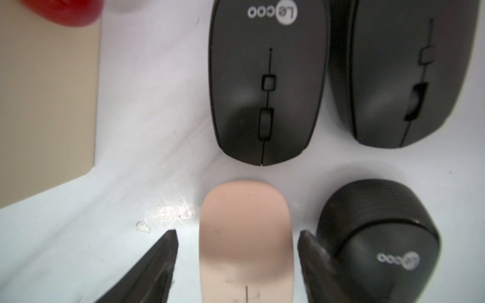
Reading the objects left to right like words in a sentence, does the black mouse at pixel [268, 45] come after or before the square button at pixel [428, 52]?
before
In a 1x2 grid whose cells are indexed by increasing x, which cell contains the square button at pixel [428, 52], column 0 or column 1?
column 1
